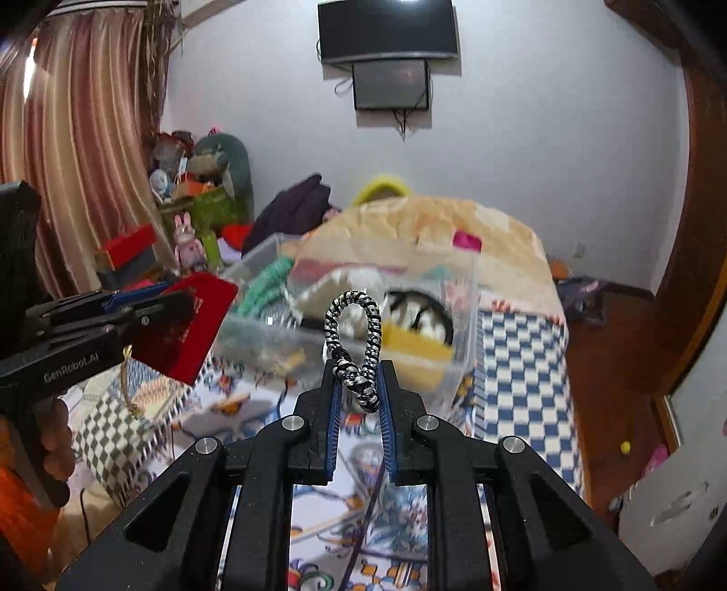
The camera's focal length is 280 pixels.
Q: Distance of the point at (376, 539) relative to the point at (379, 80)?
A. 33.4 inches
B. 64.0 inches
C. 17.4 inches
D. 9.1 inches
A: B. 64.0 inches
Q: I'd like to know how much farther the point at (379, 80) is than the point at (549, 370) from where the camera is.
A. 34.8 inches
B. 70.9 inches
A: A. 34.8 inches
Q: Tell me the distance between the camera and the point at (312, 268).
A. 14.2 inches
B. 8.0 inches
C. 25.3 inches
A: A. 14.2 inches
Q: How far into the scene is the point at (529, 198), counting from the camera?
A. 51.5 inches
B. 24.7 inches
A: A. 51.5 inches
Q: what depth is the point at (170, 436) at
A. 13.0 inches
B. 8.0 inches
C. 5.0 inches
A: B. 8.0 inches
